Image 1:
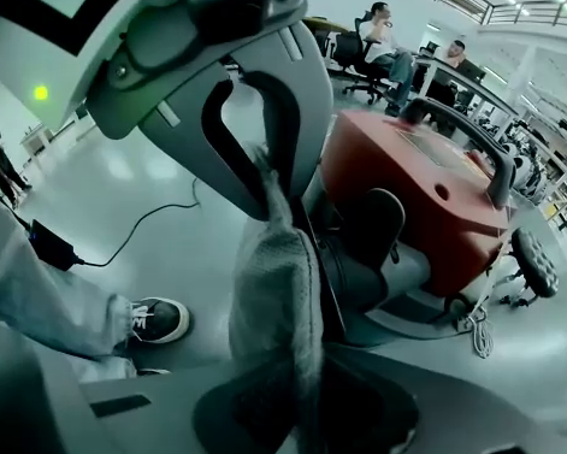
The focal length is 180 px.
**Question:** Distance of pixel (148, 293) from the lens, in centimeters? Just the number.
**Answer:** 46

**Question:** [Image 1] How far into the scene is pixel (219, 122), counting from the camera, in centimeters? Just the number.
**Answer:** 9

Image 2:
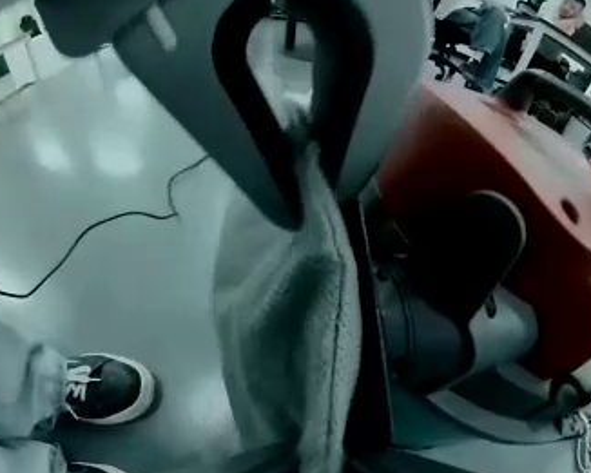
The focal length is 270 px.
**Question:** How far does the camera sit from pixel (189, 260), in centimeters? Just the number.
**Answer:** 56

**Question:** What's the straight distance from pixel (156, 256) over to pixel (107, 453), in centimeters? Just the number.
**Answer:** 39

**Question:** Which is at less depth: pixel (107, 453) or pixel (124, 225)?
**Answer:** pixel (107, 453)

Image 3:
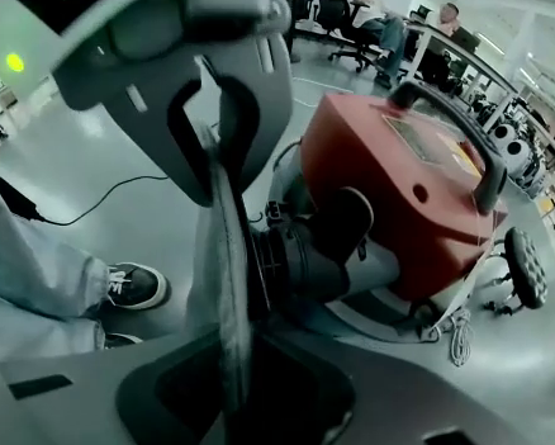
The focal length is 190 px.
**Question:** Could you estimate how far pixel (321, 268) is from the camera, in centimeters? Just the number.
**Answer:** 10

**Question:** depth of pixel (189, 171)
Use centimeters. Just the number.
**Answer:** 9

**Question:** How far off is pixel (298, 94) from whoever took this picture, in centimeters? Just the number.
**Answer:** 107

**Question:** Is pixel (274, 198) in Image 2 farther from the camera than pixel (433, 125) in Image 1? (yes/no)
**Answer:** No.

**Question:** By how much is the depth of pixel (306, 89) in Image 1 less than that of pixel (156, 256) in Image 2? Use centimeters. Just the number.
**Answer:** 49

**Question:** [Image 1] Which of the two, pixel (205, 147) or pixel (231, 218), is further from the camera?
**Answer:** pixel (231, 218)

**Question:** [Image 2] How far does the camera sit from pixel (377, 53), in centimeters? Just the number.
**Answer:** 7

